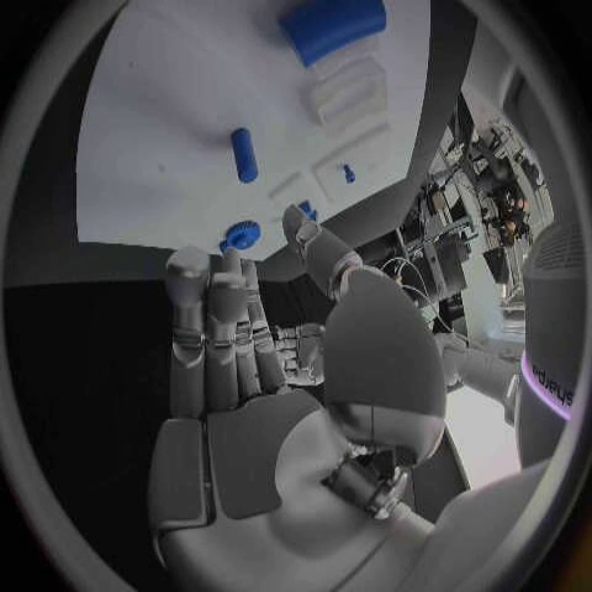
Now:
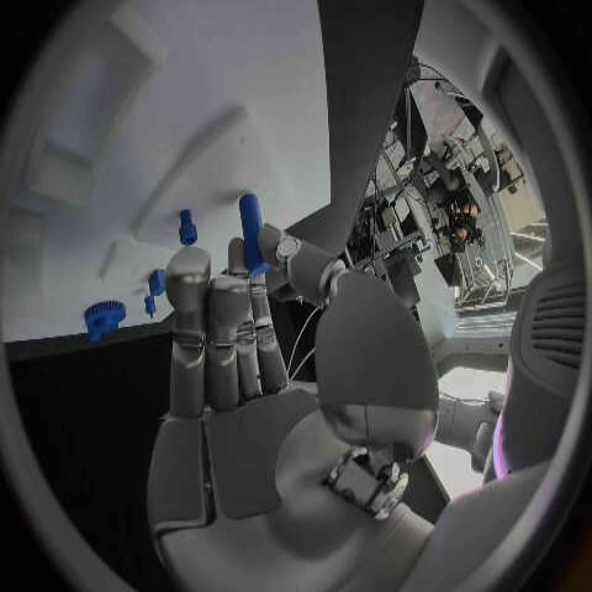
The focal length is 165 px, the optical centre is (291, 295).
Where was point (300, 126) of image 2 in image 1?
[404, 134]
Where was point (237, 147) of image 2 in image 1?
[379, 140]
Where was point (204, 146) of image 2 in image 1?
[369, 135]
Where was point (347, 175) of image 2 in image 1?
[418, 161]
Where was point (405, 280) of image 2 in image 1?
[453, 266]
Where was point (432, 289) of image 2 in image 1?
[479, 280]
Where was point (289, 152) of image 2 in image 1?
[396, 145]
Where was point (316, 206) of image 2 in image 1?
[397, 179]
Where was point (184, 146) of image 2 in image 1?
[362, 133]
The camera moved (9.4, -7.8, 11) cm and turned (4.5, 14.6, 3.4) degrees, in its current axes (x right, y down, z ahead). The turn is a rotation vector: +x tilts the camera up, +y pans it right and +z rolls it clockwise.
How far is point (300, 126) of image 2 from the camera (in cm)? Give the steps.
Match in image 1: (404, 134)
Lens distortion: too large to triangulate
Depth ≈ 9.3 cm
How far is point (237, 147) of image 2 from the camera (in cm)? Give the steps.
Match in image 1: (379, 140)
Lens distortion: too large to triangulate
Depth ≈ 8.6 cm
